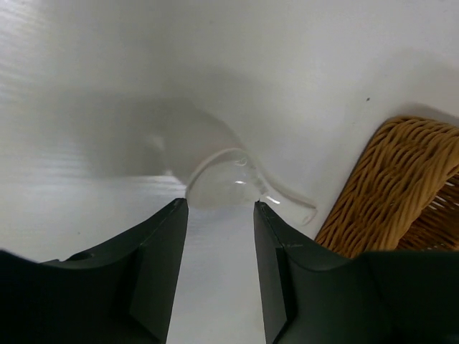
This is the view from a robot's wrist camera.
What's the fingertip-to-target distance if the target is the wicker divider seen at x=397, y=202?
12.6 centimeters
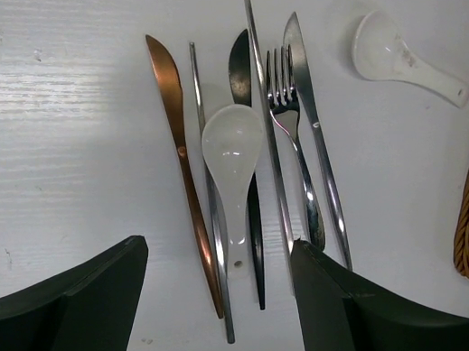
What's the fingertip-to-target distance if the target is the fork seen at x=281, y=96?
14.6 centimeters
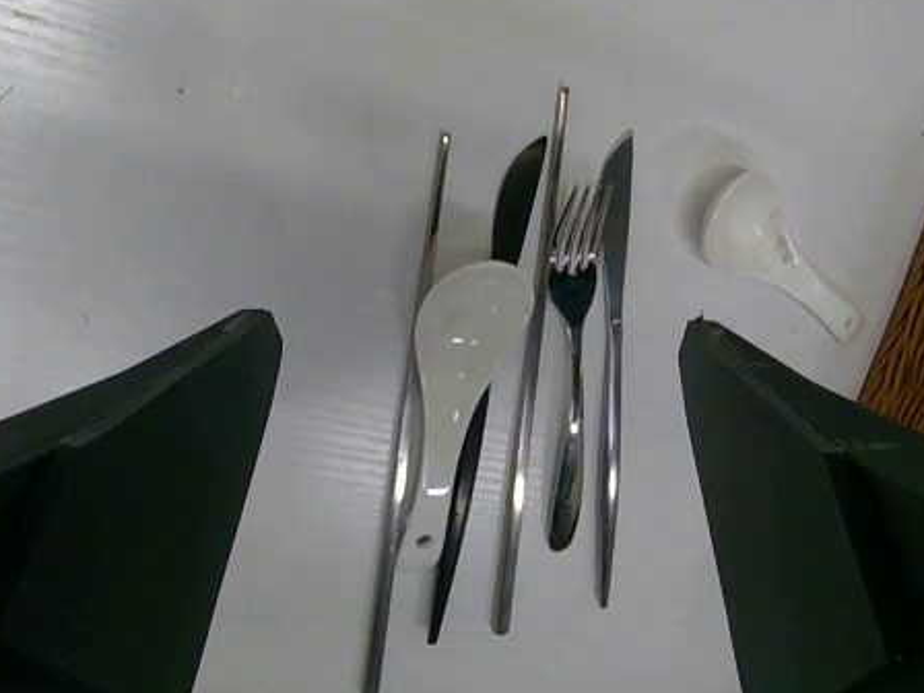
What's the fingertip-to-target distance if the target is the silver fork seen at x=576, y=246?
17.7 centimeters
